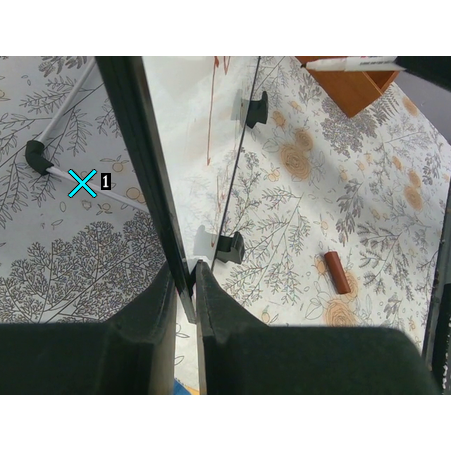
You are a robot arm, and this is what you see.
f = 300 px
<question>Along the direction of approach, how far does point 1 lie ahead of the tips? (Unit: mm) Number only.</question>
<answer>81</answer>
